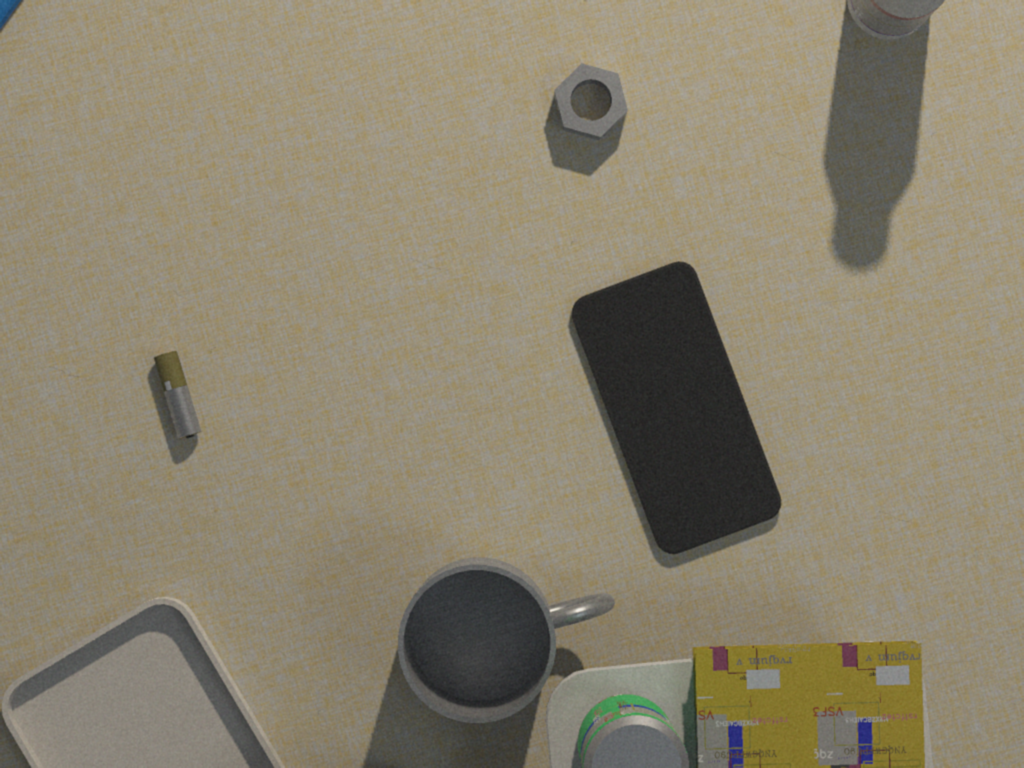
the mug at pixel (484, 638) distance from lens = 5 feet
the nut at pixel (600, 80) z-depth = 5 feet
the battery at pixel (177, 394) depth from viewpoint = 5 feet
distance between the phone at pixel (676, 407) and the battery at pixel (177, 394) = 1 foot
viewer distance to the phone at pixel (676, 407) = 5 feet
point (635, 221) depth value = 5 feet
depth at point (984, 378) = 5 feet
